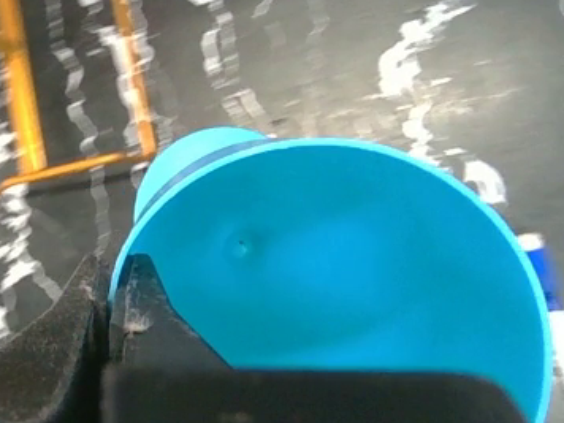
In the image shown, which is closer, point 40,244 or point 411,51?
point 411,51

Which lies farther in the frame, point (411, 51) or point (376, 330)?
point (411, 51)

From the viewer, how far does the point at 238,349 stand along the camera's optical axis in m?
0.18

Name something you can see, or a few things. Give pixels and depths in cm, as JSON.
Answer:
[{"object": "blue bowl", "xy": [335, 262], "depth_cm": 17.3}]

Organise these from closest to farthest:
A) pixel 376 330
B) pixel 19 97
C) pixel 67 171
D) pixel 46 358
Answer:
pixel 46 358, pixel 376 330, pixel 19 97, pixel 67 171

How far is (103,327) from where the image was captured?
101 mm

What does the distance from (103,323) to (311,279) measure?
0.08 meters

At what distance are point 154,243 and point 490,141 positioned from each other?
27.1cm

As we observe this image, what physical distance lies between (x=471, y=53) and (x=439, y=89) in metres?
0.03

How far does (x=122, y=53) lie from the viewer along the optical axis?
16.08 inches

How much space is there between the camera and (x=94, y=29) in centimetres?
41.0

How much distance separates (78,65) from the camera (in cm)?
41.2

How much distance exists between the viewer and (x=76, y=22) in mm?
411

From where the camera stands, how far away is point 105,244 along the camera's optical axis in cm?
41.3

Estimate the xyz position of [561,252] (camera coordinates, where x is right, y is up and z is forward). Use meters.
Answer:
(0.140, -0.021, 0.385)

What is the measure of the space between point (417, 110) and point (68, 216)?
21.4cm

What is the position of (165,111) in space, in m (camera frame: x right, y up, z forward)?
(-0.070, 0.060, 0.407)

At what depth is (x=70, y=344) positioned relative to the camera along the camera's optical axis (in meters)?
0.09
